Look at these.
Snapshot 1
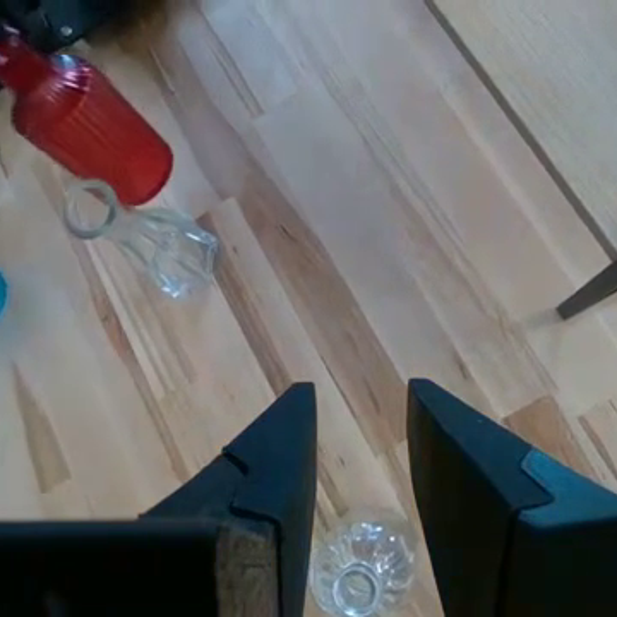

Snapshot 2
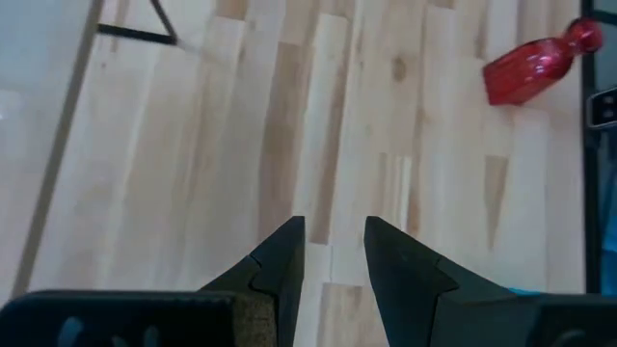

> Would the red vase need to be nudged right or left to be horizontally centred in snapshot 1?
Right
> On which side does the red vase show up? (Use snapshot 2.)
Right
